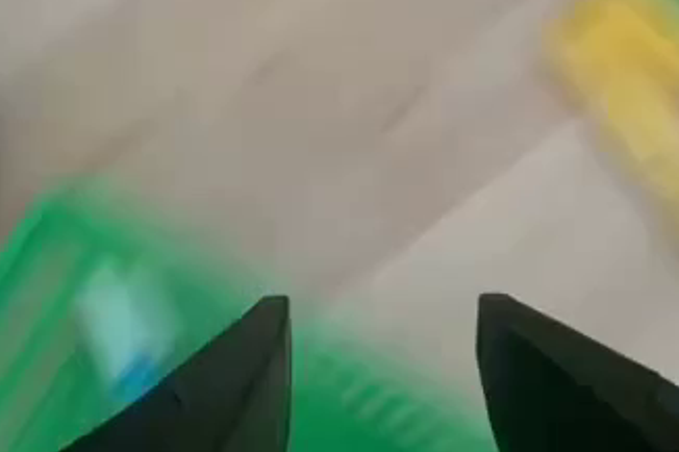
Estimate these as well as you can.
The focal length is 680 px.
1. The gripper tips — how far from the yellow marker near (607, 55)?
0.183 m
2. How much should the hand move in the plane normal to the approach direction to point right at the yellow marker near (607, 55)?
right: 0.097 m, then up: 0.021 m
